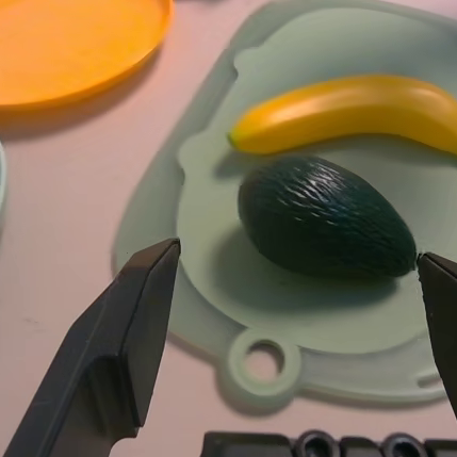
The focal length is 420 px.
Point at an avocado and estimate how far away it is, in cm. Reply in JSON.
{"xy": [312, 215], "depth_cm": 18.6}
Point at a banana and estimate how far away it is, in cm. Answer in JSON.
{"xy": [407, 108], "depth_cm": 25.9}
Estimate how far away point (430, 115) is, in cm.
25.8
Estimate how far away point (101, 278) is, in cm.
23.0
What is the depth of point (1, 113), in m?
0.30
